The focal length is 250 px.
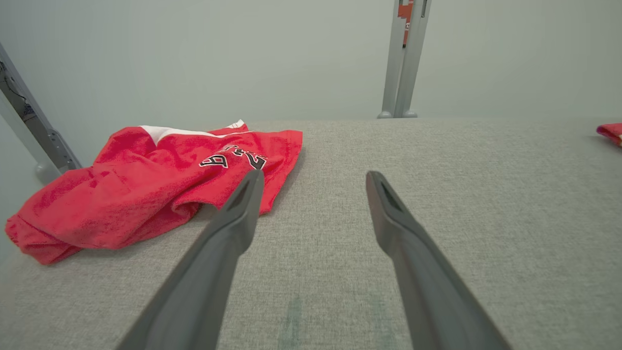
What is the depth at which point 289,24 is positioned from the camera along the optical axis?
542 mm

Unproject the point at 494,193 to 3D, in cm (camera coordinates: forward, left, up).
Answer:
(21.8, -16.1, -1.6)

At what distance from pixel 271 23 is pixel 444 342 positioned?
2.055 ft

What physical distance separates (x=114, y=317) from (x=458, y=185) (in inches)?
11.16

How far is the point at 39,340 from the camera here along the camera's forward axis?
14.6cm

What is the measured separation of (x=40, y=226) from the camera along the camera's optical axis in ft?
0.553

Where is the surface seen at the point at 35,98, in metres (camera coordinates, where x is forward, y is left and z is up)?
(0.634, 0.767, 0.212)

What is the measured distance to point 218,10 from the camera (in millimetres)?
524

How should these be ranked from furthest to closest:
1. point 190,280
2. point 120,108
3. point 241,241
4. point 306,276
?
point 120,108
point 306,276
point 241,241
point 190,280

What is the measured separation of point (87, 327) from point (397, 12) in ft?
2.225

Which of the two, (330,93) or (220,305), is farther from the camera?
(330,93)

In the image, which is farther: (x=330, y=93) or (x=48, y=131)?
(x=48, y=131)

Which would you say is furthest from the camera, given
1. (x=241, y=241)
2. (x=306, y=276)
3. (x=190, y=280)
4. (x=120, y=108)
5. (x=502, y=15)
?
(x=120, y=108)

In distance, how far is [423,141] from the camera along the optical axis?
0.968 feet

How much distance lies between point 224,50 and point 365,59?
0.337 metres

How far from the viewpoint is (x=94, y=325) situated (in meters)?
0.152

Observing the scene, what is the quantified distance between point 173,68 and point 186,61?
0.041m

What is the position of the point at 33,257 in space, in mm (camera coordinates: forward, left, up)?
(183, 219, -65)

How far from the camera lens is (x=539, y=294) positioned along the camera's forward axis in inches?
5.94

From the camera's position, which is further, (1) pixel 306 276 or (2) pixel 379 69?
(2) pixel 379 69

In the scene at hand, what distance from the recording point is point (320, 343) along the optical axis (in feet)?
0.458

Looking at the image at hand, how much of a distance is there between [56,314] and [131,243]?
0.203ft

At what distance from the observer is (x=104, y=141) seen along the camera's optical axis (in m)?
0.720
